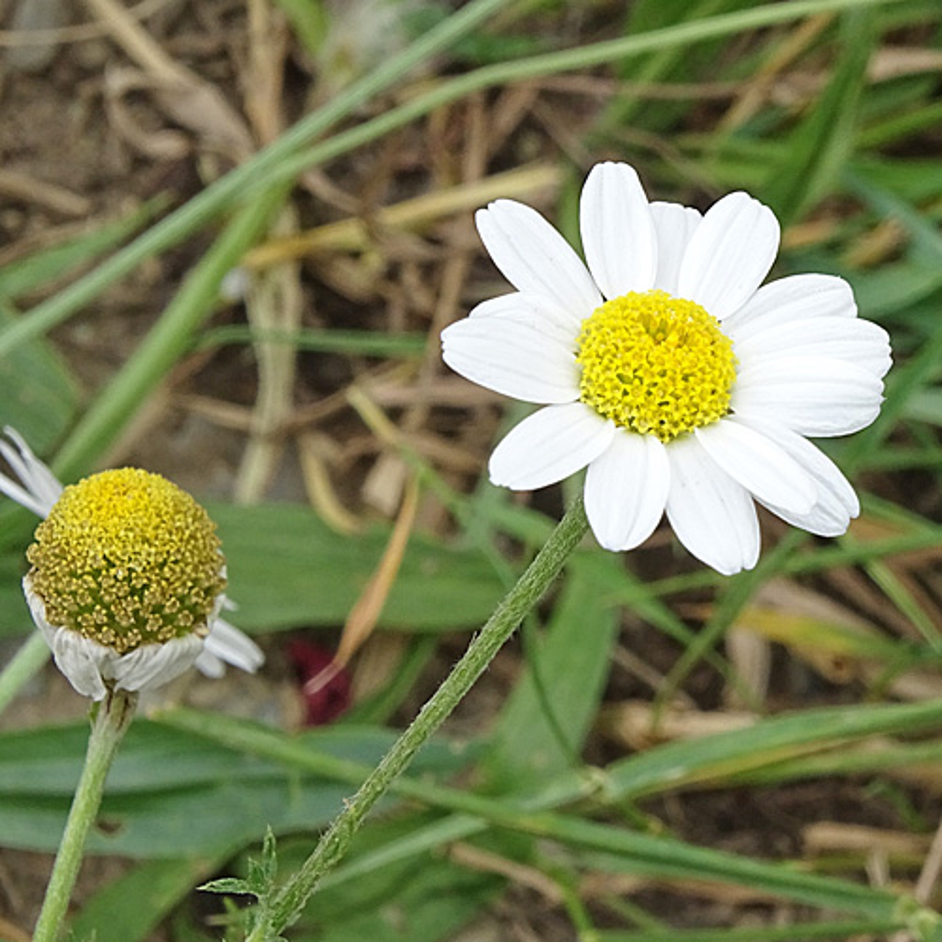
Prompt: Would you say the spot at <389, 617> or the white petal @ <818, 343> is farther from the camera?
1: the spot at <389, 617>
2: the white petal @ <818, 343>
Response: 1

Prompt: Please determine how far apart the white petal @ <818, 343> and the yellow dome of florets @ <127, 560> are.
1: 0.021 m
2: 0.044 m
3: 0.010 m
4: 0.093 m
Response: 2

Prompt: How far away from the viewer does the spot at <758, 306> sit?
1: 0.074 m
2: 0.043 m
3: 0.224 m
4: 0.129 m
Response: 4

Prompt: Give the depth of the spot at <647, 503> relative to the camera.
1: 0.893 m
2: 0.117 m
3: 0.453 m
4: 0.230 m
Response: 2

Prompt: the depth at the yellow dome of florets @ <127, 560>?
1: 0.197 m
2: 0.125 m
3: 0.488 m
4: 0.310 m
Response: 2

